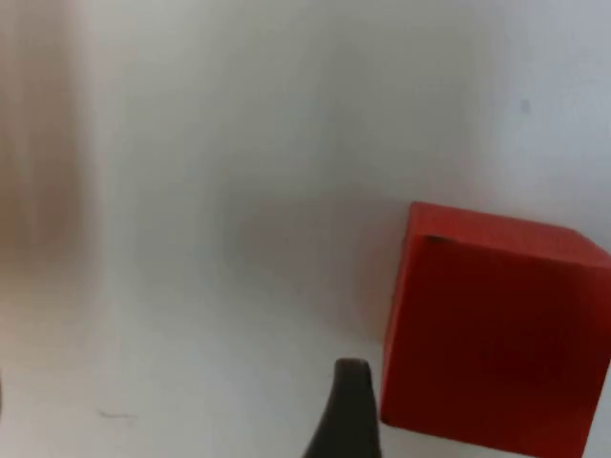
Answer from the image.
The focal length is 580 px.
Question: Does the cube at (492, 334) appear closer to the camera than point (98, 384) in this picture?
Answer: yes

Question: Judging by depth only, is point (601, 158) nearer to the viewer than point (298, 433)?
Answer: yes

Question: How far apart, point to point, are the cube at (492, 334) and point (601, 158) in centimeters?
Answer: I'd say 7.0 cm.

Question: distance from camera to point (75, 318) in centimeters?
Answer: About 20.9 cm.

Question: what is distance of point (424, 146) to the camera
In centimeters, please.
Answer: It's roughly 17.7 cm from the lens.

